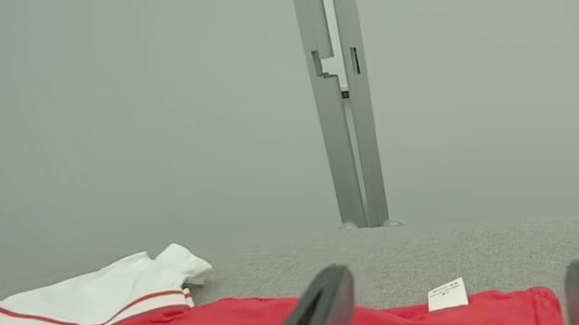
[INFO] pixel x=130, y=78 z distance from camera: 89.8 cm
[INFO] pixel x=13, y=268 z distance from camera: 60.9 cm
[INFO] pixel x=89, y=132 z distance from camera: 95.3 cm
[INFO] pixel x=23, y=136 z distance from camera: 99.4 cm
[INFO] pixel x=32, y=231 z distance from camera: 106.1 cm
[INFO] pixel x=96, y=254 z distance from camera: 59.8 cm
